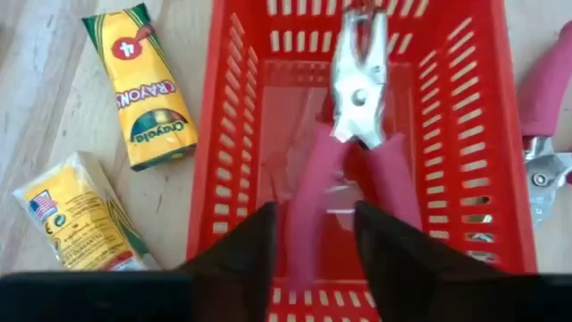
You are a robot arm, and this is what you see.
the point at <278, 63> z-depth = 0.17 m
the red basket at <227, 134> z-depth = 0.12 m
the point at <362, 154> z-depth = 0.15 m
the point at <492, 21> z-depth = 0.11 m
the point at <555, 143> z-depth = 0.15 m
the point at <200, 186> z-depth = 0.09 m
